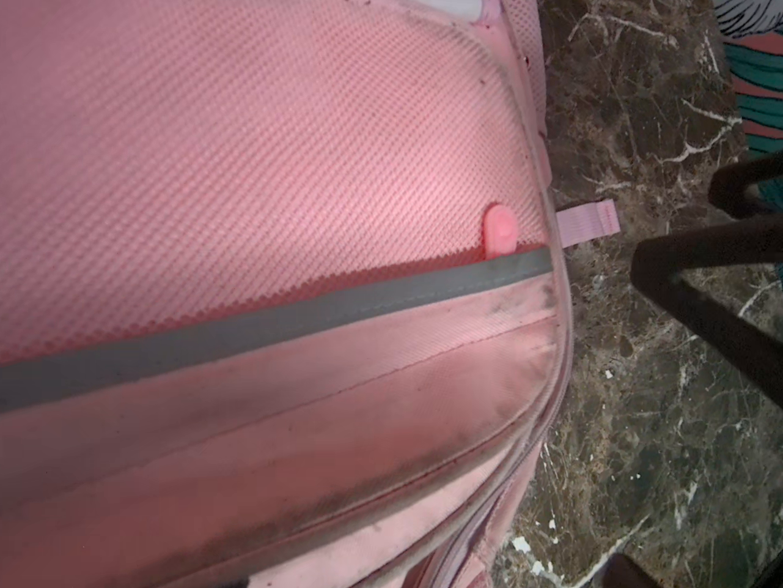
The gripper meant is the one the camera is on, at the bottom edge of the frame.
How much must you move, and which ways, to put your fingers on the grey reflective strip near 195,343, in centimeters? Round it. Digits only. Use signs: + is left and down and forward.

(5, -4, 2)

